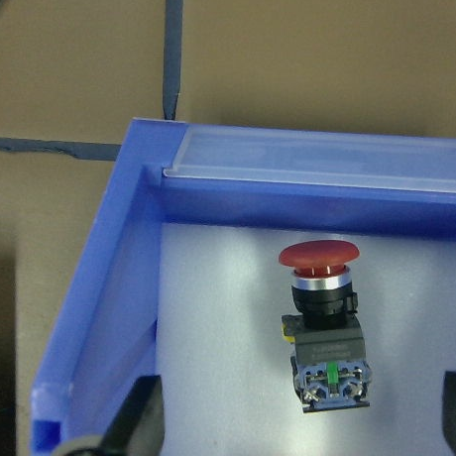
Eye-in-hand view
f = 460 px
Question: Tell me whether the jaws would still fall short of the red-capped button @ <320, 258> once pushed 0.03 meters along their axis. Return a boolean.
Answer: true

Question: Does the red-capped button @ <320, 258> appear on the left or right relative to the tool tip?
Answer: right

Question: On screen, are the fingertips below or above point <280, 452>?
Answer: above

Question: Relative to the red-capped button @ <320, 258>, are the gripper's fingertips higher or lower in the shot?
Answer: lower

